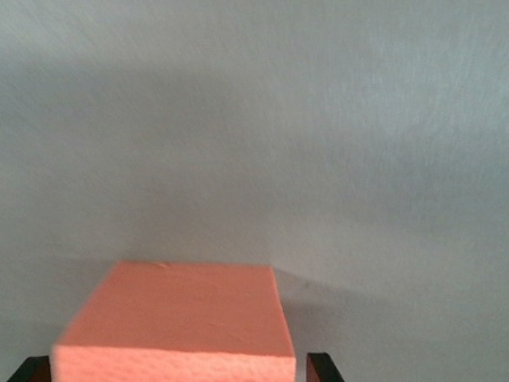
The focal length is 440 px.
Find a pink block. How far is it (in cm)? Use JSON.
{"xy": [174, 363], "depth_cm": 10.5}
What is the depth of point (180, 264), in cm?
16.4
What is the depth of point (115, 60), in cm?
14.9
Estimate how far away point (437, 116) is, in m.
0.15
